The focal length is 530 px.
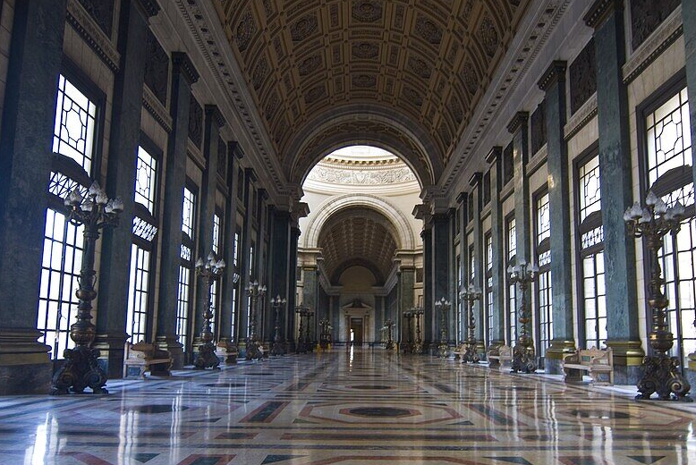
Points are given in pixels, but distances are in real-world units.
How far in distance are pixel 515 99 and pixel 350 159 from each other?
29605 mm

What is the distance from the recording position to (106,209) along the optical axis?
8206mm

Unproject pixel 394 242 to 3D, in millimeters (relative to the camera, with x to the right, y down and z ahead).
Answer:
(4692, 1099, 52920)

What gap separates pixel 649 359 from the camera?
289 inches

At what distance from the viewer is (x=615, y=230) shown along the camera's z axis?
10.4m

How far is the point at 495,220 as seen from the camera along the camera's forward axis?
20317 mm

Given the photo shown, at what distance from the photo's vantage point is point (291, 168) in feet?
99.8

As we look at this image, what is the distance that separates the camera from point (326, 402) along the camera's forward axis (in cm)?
663

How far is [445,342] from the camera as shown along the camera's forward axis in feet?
88.9

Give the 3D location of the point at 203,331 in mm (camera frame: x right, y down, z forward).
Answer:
(-4292, 2972, 15786)

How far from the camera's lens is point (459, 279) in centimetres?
2718

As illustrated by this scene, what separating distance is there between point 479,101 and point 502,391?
49.1 ft

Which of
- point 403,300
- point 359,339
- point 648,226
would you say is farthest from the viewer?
point 359,339

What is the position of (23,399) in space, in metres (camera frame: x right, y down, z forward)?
(-4.05, 2.10, 6.67)

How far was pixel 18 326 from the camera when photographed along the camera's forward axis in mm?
7294

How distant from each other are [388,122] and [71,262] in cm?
2267

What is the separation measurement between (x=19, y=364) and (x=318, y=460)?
5602mm

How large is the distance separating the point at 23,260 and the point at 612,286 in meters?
10.2

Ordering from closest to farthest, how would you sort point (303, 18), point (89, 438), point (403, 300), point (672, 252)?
point (89, 438), point (672, 252), point (303, 18), point (403, 300)

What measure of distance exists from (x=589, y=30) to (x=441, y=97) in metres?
12.9

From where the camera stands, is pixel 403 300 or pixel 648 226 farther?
pixel 403 300

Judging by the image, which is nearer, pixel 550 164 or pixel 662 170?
pixel 662 170
